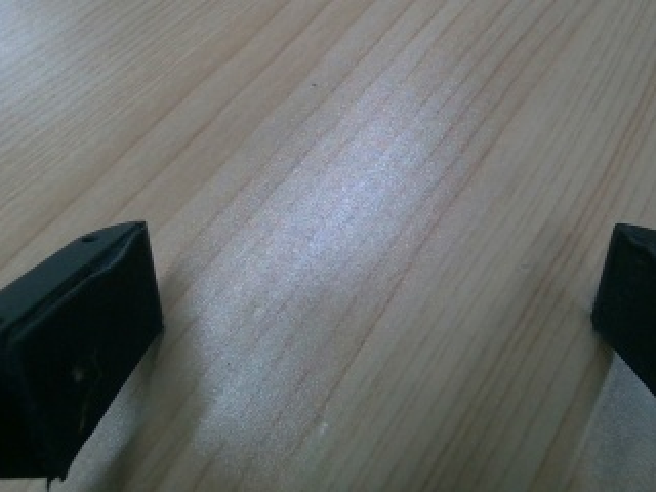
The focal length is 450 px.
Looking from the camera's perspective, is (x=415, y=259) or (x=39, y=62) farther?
(x=39, y=62)

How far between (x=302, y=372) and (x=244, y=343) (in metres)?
0.014

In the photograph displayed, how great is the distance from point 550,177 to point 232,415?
0.093 meters

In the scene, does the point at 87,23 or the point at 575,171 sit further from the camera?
the point at 87,23

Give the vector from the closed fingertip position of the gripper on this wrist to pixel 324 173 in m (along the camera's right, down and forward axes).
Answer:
(-0.016, -0.020, 0.000)

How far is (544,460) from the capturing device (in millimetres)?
85

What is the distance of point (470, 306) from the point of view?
0.097 m

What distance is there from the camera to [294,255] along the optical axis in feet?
0.338

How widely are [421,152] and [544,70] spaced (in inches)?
1.81

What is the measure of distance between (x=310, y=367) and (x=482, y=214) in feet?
0.177

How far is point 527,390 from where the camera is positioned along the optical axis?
0.296ft

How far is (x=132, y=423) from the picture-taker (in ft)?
0.296

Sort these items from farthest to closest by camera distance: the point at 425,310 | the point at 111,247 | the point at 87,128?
the point at 87,128 > the point at 425,310 > the point at 111,247

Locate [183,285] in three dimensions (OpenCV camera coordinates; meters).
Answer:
(-0.032, 0.009, 0.101)

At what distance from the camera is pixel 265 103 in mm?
120

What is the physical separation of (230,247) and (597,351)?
0.084 metres

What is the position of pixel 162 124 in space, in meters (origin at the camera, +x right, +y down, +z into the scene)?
(-0.043, -0.032, 0.118)

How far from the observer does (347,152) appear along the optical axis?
11.3 centimetres

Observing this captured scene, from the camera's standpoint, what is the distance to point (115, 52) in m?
0.128

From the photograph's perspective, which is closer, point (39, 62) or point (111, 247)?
point (111, 247)

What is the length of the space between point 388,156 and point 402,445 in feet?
0.220

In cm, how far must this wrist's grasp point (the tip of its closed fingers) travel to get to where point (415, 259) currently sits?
1.1

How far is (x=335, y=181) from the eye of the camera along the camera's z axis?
0.361 ft

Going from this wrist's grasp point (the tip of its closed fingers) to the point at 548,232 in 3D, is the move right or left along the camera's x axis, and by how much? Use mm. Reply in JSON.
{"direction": "right", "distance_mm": 37}

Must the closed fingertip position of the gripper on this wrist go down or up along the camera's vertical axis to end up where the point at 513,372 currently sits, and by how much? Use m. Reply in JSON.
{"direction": "down", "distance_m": 0.025}

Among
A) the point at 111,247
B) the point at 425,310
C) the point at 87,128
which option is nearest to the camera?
the point at 111,247

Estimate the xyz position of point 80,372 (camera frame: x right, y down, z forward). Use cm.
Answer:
(-3.6, 1.8, 6.6)
